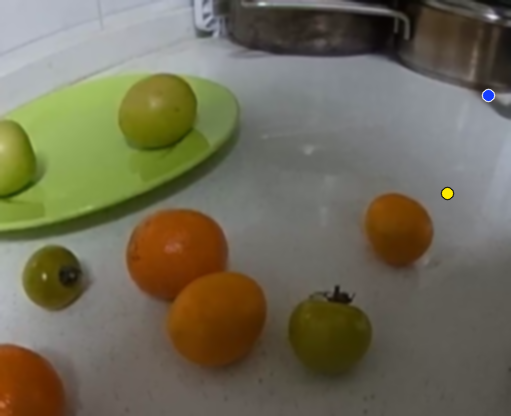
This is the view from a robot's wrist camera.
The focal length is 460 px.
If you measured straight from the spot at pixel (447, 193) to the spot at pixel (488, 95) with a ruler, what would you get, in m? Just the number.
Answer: 0.233
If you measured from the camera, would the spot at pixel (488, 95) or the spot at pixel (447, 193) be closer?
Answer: spot at pixel (447, 193)
